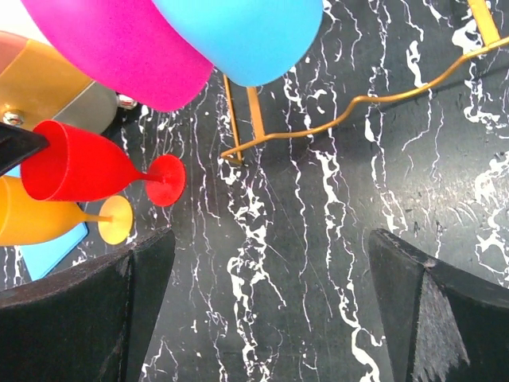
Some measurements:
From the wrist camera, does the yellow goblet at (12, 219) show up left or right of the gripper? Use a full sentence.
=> The side of the gripper that the yellow goblet at (12, 219) is on is the left.
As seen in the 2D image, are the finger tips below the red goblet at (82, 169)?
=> Yes.
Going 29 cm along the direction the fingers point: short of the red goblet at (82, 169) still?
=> No.
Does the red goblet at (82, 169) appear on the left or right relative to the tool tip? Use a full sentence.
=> In this image, the red goblet at (82, 169) sits on the gripper's left.
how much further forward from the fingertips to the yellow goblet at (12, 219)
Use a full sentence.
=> Along the tool axis, the yellow goblet at (12, 219) sits beyond the tool tip by 13.7 cm.
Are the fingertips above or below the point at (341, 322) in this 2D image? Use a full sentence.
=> The fingertips appear above the point at (341, 322) in the 2D image.
